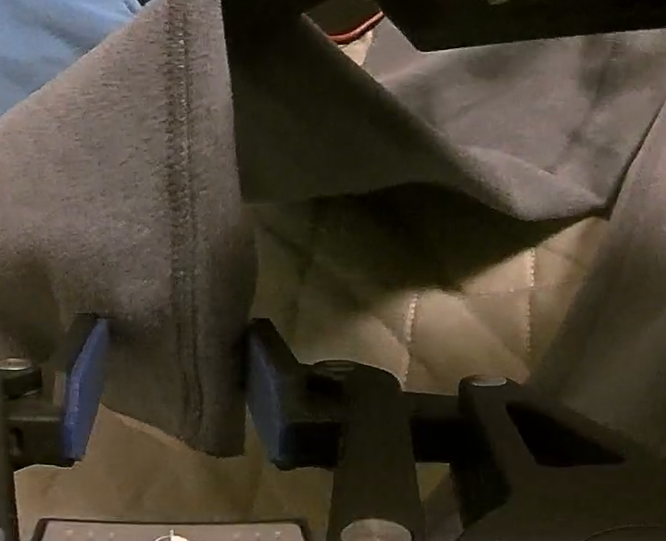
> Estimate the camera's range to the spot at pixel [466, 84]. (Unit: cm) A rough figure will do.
It's roughly 30 centimetres from the lens.
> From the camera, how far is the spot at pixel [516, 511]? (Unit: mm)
It's roughly 66 millimetres from the lens.
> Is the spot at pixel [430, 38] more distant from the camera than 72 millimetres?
yep
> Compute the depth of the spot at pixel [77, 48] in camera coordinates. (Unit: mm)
Around 421 millimetres.
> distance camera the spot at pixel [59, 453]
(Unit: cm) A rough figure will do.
9 centimetres.
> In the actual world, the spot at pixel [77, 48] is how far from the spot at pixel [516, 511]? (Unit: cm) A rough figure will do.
Somewhere around 44 centimetres.
